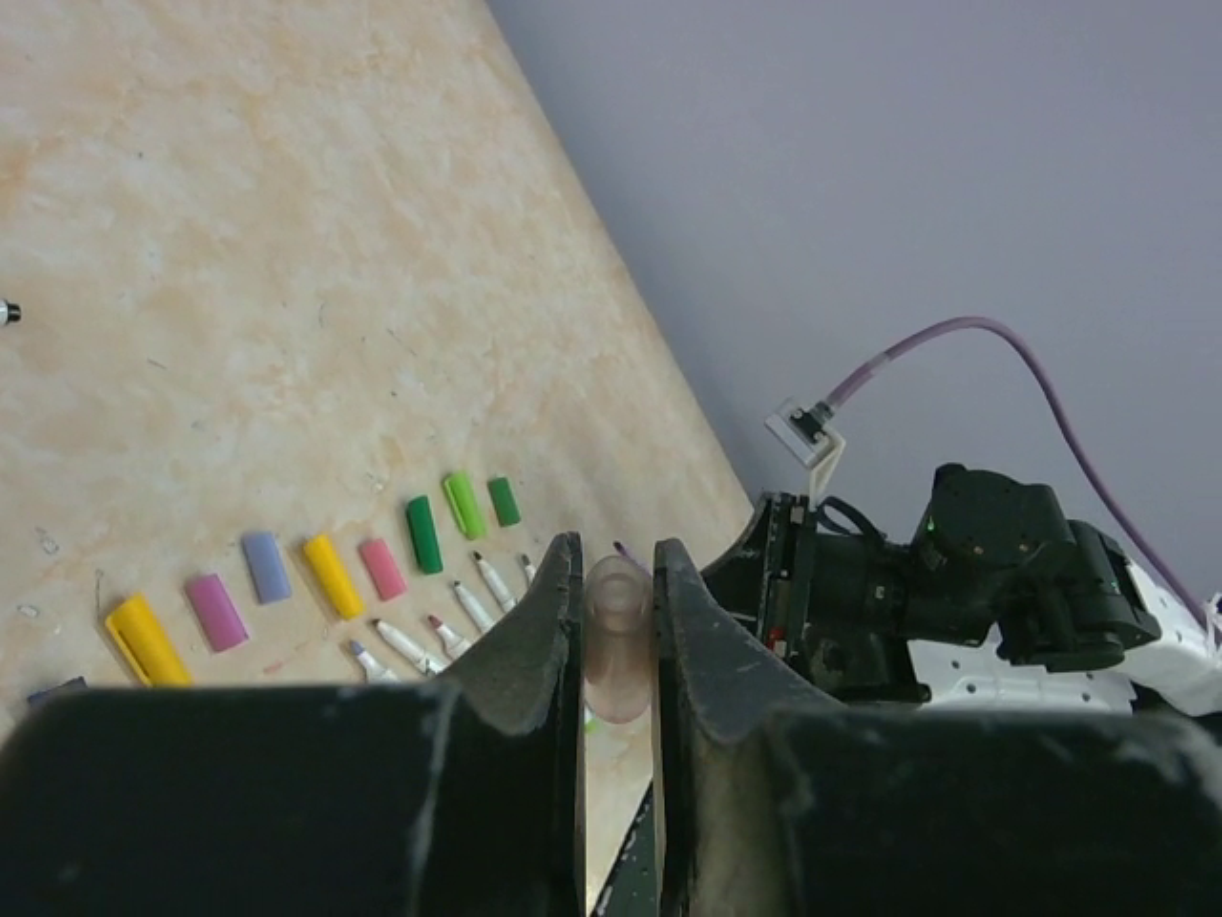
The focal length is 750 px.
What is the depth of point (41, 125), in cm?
31.7
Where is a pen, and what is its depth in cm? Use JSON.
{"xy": [489, 574], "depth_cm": 43.8}
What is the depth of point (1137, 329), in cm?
68.8
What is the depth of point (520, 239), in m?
0.620
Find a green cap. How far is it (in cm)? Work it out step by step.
Location: (422, 530)
Edges: (414, 500), (432, 572)
Size in pixels = √((432 − 414)² + (572 − 500)²) = 74 px
True size ≈ 4.0 cm
Depth = focal length × true size ÷ size in pixels = 750 × 4.0 ÷ 74 = 40.5 cm
